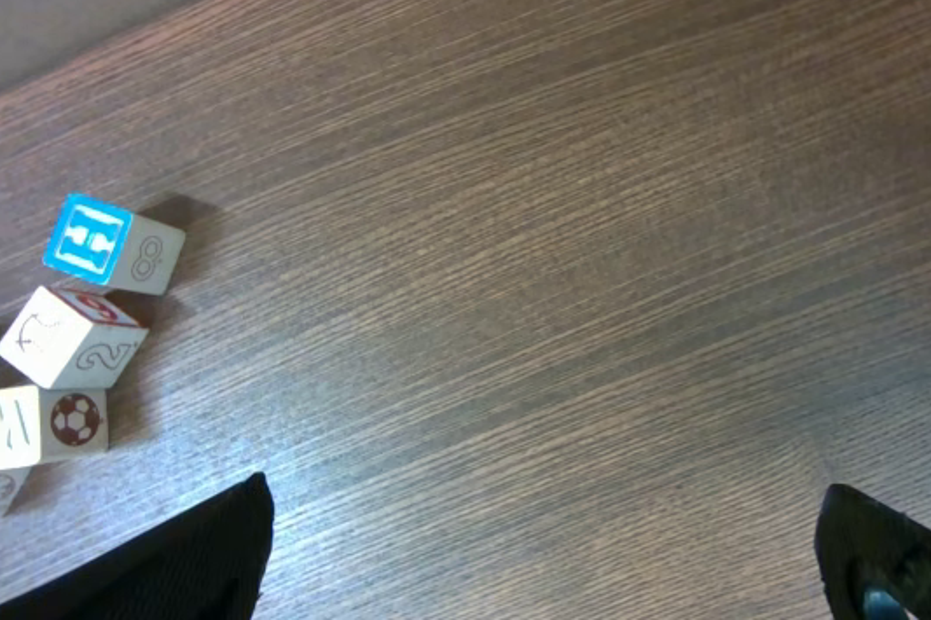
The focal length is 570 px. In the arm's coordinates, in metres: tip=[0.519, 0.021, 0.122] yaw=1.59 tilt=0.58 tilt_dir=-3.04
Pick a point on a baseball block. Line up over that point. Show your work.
Baseball block: pixel (48, 421)
Going straight down, the gripper lands at: (564, 441)
Offset right in the image ≈ -0.195 m
Offset up in the image ≈ 0.007 m
Image right, in the arm's axes = (cos(yaw), sin(yaw)) = (cos(1.59), sin(1.59)) = (-0.019, 1.000)
Image up, in the arm's axes = (-sin(yaw), cos(yaw)) = (-1.000, -0.019)
Move = offset right · image right + offset up · image up = -0.195 · (-0.019, 1.000) + 0.007 · (-1.000, -0.019) = (-0.003, -0.195) m
Goal = tip + move = (0.519, 0.021) + (-0.003, -0.195) = (0.516, -0.174) m
Length of the move = √((-0.003)² + (-0.195)²) = 0.195 m
Lined up already (within 0.02 m)? 0.195 ≥ 0.02, so no
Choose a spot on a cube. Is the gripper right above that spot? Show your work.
Cube: pixel (114, 247)
Going straight down, the gripper lands at: (564, 441)
Offset right in the image ≈ -0.172 m
Offset up in the image ≈ 0.073 m
Image right, in the arm's axes = (cos(yaw), sin(yaw)) = (cos(1.59), sin(1.59)) = (-0.019, 1.000)
Image up, in the arm's axes = (-sin(yaw), cos(yaw)) = (-1.000, -0.019)
Move = offset right · image right + offset up · image up = -0.172 · (-0.019, 1.000) + 0.073 · (-1.000, -0.019) = (-0.070, -0.173) m
Goal = tip + move = (0.519, 0.021) + (-0.070, -0.173) = (0.449, -0.152) m
Length of the move = √((-0.070)² + (-0.173)²) = 0.187 m
Lined up (within 0.02 m)? 0.187 ≥ 0.02, so no
